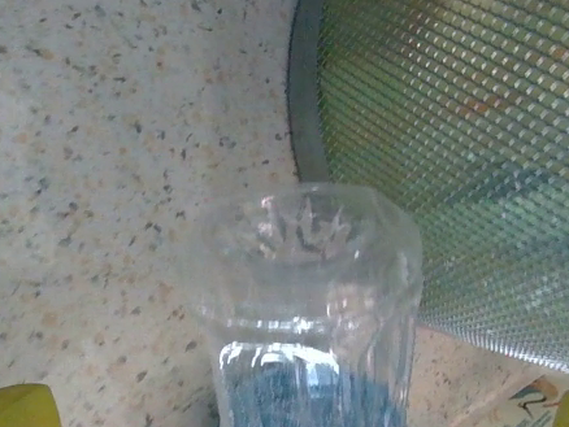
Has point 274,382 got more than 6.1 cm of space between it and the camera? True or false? True
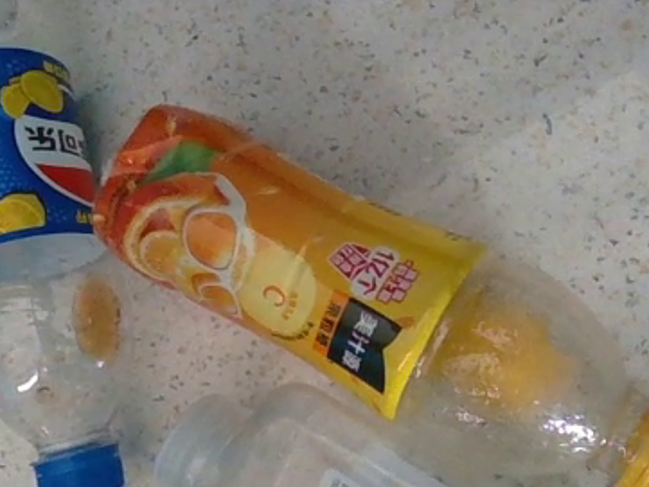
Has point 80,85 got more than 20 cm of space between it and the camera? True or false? True
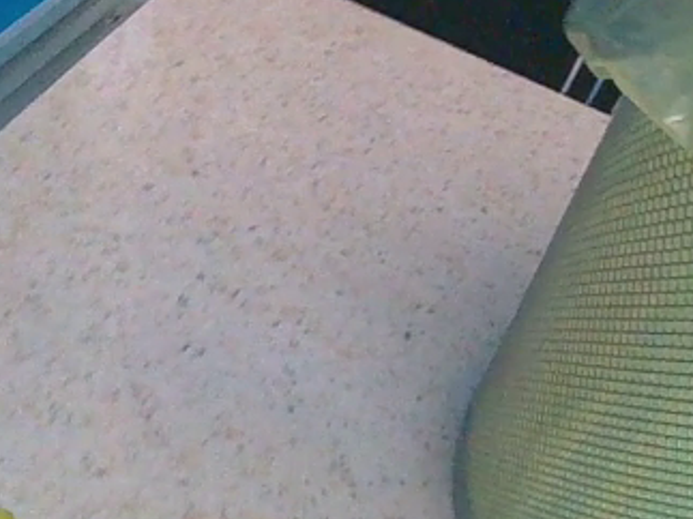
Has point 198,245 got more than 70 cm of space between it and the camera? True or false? False
